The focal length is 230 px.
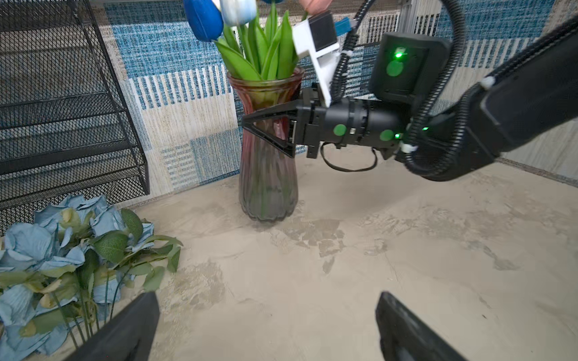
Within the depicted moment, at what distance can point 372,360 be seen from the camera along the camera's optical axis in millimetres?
259

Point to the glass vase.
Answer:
(267, 190)

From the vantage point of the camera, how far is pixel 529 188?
51.5 centimetres

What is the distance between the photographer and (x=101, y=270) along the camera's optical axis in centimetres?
27.4

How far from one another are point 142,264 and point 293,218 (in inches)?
10.53

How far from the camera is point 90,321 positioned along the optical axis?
0.265 meters

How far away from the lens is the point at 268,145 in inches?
12.60

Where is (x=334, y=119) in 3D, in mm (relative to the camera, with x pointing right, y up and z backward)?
(53, 68, -277)

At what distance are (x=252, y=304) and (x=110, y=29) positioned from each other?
0.502 metres

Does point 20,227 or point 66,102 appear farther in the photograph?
point 66,102

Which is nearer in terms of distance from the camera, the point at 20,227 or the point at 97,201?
the point at 20,227

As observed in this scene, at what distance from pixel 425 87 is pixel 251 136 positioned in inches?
8.26

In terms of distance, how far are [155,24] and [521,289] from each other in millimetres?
699

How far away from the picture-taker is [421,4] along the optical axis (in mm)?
688

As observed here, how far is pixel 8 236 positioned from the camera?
0.683ft

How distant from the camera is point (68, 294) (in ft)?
0.792

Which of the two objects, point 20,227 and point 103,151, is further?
point 103,151

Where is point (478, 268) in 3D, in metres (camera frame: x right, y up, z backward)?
(0.268, -0.117, -0.358)
